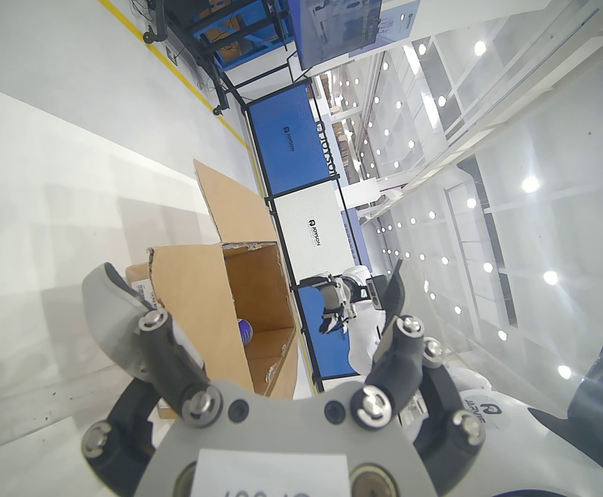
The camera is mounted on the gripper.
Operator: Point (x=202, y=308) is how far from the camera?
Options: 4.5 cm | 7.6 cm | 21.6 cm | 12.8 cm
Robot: 21.6 cm
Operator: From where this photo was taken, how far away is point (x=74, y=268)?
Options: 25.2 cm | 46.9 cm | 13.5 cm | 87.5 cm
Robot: 25.2 cm
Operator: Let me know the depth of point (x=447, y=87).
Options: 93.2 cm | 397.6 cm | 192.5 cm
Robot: 397.6 cm
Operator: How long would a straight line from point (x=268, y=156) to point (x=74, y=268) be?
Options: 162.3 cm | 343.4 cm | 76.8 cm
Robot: 343.4 cm
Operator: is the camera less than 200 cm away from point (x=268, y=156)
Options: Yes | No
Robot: No
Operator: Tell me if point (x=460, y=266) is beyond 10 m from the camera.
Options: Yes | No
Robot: No
